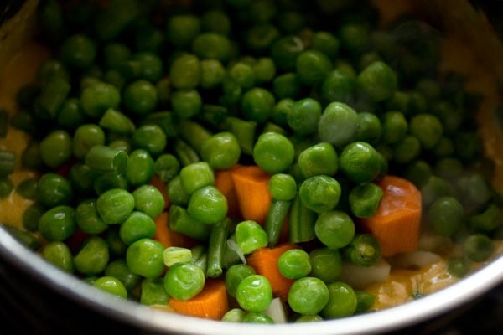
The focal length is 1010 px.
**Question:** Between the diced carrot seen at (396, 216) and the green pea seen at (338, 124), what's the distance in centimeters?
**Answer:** approximately 2.4 centimeters

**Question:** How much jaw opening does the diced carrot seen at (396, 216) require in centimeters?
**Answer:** approximately 1.7 centimeters

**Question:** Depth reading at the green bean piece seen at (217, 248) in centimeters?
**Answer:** approximately 21.6 centimeters

